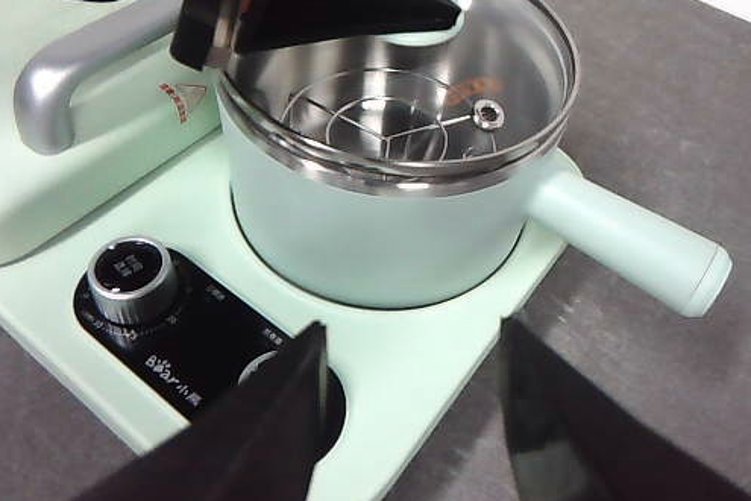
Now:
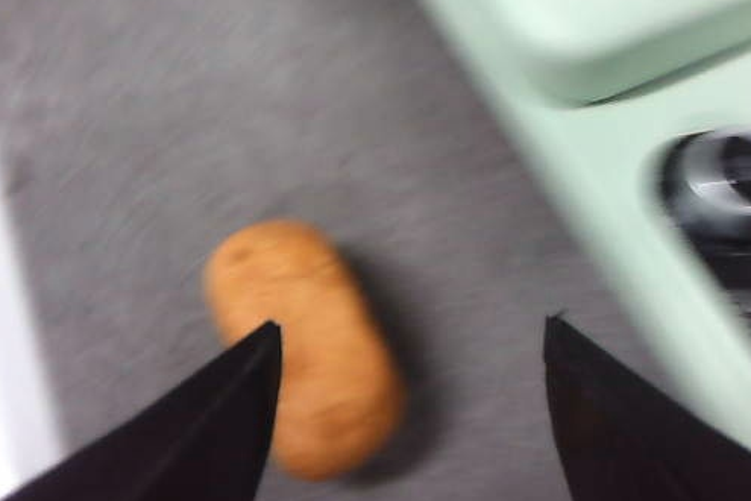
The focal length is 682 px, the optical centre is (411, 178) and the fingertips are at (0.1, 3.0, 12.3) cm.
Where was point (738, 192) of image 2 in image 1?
[132, 283]
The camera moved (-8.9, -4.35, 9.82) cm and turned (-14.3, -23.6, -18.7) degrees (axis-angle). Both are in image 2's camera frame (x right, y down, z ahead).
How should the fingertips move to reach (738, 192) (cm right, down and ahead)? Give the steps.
Same point in image 1: (132, 283)
Lens distortion: small
With the camera's turn undone = (132, 283) rotated by (14.3, 23.6, 18.7) degrees = (433, 67)
Shift in x = 433 - 738 = -305 px
Pixels from centre = 433 - 411 = 22 px
Depth = (focal length · move right - pixels from centre · move ahead) / shift = (682 · (-8.9) - 22 · 9.82) / (-305) = (-6069.8 - 216.04) / (-305) = -6285.84 / (-305) = 20.6 cm
Right of the camera = (x - centre x) · depth / focal length = (738 - 411) · 20.6 / 682 = 9.9 cm
Down from the camera = (y - centre y) · depth / focal length = (192 - 178) · 20.6 / 682 = 0.4 cm
Offset = (right, down, depth) - fingertips = (9.9, 0.4, 20.6) - (0.1, 3.0, 12.3) = (9.8, -2.6, 8.3) cm
Is that point where the fingertips would close? no
